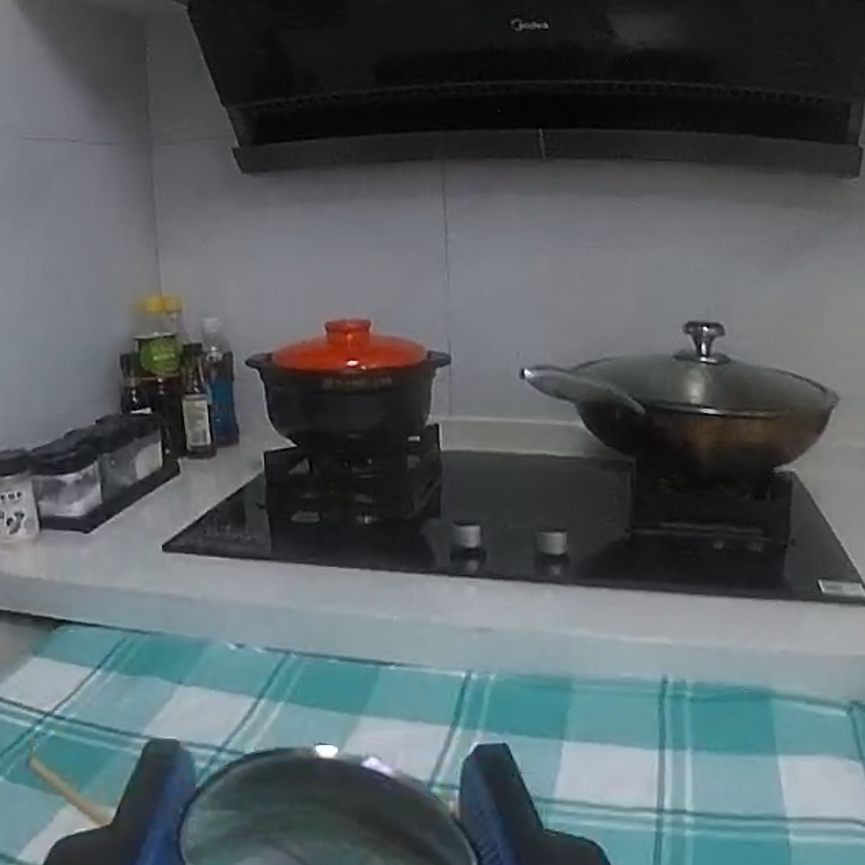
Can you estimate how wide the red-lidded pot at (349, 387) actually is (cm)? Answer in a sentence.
In reality, the red-lidded pot at (349, 387) is 19.8 centimetres wide.
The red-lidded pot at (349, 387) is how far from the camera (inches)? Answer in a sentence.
In camera coordinates, the red-lidded pot at (349, 387) has a depth of 36.3 inches.
